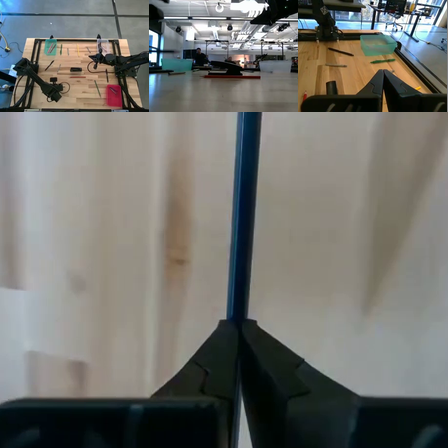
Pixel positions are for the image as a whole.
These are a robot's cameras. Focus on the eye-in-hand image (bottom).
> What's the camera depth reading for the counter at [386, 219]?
14.8 centimeters
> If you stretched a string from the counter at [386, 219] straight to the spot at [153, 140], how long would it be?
12.1 centimeters
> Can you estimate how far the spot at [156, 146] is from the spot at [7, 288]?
13.1 centimeters
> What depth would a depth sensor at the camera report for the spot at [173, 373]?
18.4 centimeters
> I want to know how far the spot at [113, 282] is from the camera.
18.0 centimeters
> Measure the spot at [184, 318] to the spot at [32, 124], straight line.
13.7 centimeters
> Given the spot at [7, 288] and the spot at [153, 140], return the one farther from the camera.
The spot at [7, 288]
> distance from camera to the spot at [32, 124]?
17.0 centimeters
